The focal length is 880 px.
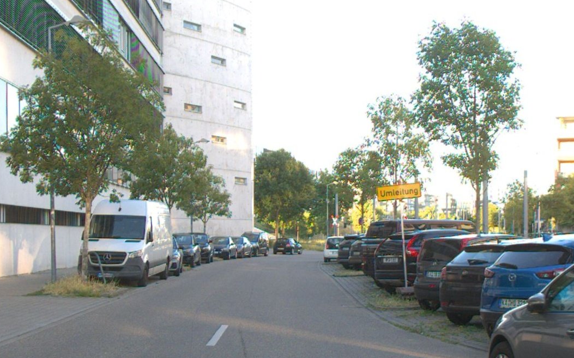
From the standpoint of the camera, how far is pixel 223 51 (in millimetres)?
74783

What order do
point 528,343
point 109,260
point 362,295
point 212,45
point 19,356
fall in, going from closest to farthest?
point 528,343 → point 19,356 → point 362,295 → point 109,260 → point 212,45

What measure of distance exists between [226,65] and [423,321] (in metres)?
62.1

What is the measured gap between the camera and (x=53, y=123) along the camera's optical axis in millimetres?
22186

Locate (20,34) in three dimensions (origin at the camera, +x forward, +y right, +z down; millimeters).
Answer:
(30689, -9225, -4779)

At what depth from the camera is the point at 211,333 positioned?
1410cm

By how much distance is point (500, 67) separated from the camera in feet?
71.7

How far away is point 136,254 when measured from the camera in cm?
2559

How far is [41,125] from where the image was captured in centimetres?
2241

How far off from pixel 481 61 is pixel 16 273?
56.7 feet

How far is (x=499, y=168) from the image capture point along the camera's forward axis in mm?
22500

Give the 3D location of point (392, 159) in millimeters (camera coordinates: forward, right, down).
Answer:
(35570, 4258, -756)

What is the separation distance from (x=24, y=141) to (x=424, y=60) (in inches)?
421

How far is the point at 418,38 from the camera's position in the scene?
2192 cm

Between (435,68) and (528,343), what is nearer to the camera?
(528,343)

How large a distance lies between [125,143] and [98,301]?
4078mm

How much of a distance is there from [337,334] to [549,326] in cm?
746

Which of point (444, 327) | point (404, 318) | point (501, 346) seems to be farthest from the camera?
point (404, 318)

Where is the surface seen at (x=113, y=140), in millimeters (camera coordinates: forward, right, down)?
(22039, -4338, -908)

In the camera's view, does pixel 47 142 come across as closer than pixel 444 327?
No

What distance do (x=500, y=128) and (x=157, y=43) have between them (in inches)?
1774

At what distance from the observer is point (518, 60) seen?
853 inches

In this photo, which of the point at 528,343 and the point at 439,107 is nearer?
the point at 528,343
